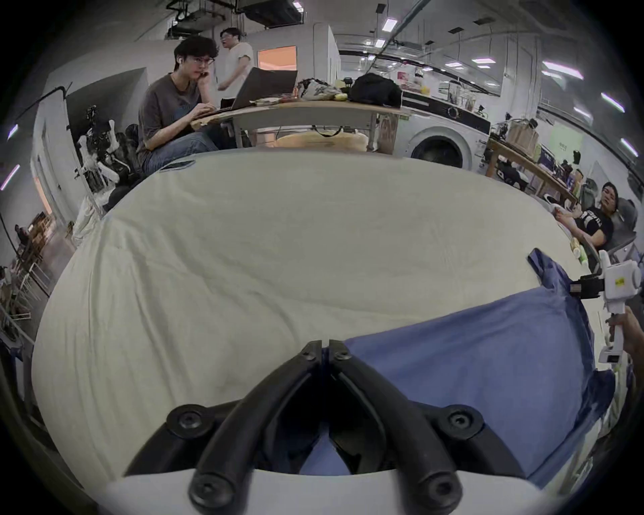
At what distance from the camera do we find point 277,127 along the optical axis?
0.754 m

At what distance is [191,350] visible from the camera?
20.2 cm

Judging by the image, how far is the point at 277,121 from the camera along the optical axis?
726 mm
